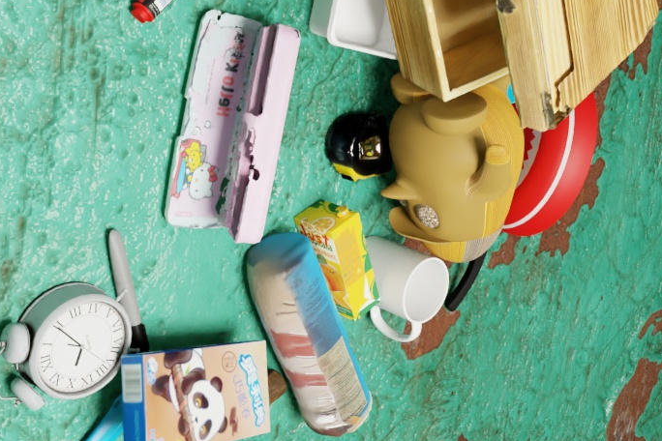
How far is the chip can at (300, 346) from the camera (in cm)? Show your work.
Edges: (267, 236), (344, 433)
Actual span across the line of sight ≈ 21.9 cm
Span in the image = √((344 − 267)² + (433 − 236)²) = 212 px
Focal length ≈ 890 px
Distance from the camera = focal length × actual span / span in the image = 890 × 21.9 / 212 = 91.9 cm
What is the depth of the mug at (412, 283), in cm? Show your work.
Edges: (400, 244), (400, 342)
Actual span across the line of sight ≈ 10.9 cm
Span in the image = 342 − 244 = 98 px
Distance from the camera = focal length × actual span / span in the image = 890 × 10.9 / 98 = 99.0 cm
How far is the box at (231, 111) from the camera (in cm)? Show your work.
Edges: (250, 18), (210, 227)
Actual span across the line of sight ≈ 19.3 cm
Span in the image = √((250 − 210)² + (227 − 18)²) = 213 px
Distance from the camera = focal length × actual span / span in the image = 890 × 19.3 / 213 = 80.6 cm
